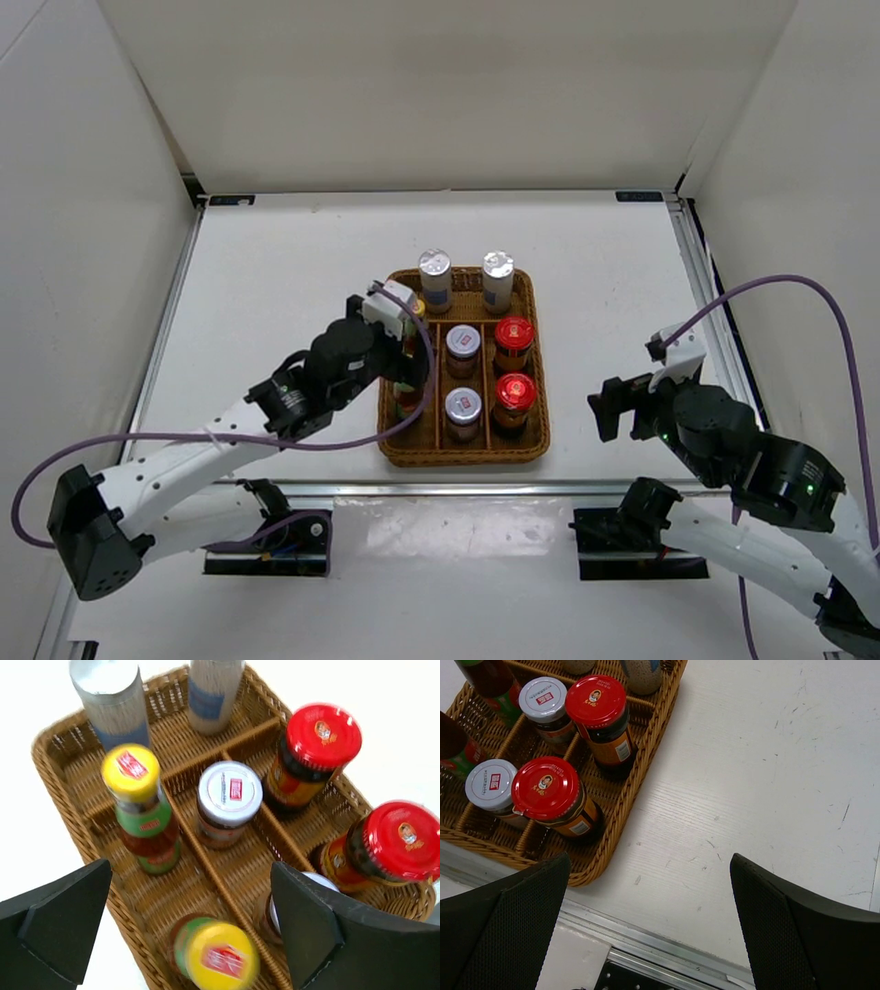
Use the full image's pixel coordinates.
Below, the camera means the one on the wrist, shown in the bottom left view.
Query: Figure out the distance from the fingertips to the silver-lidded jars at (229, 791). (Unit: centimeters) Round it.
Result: Approx. 14 centimeters
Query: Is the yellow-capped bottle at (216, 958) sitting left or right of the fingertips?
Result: Right
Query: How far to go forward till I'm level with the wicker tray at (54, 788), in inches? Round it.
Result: Approx. 6 inches
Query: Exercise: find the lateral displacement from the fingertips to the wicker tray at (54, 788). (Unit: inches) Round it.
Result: 6 inches left
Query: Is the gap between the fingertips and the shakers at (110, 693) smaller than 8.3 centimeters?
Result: No
